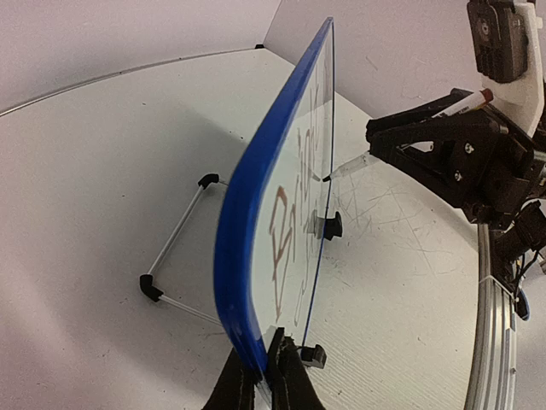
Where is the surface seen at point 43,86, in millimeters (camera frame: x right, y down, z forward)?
(-346, -175, 336)

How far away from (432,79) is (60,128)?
740 mm

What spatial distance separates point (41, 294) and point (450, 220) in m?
0.642

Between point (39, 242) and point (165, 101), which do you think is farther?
point (165, 101)

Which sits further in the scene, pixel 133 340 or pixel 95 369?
pixel 133 340

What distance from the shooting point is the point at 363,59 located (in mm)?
651

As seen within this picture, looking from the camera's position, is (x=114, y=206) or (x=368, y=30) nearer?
(x=114, y=206)

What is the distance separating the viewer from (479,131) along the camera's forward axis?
0.134m

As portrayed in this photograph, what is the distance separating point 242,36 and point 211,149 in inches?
18.72

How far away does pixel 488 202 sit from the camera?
14.7cm

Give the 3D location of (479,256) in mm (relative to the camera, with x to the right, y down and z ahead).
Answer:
(430, 114, 467)

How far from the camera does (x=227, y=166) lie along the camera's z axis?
0.365m

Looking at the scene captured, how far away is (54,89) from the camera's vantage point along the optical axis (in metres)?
0.356

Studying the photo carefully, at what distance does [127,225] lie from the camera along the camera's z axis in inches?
10.18

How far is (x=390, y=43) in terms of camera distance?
0.594 meters

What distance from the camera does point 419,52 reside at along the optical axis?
563 mm

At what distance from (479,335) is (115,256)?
49.2cm

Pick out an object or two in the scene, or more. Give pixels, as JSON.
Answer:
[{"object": "marker", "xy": [346, 168]}]
